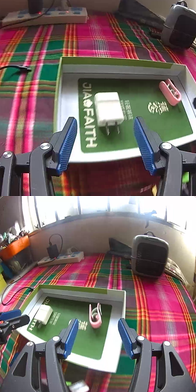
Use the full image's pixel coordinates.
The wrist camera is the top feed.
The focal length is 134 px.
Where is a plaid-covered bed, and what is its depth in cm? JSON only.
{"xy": [17, 90], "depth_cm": 18.2}
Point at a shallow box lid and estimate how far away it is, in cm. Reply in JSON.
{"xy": [181, 70], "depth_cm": 25.1}
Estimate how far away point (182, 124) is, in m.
0.196
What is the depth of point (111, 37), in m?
0.325
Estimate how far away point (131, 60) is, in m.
0.216
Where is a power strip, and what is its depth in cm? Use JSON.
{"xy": [46, 16], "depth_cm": 30.7}
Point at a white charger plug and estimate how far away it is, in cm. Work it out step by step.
Location: (108, 109)
Opposite edges: (96, 115), (122, 110)
Size in pixels = sqrt((122 - 96)**2 + (115 - 110)**2) = 26 px
Real size ~ 3.5 cm
Distance from the camera = focal length * real size / size in pixels = 134 * 3.5 / 26 = 18.0 cm
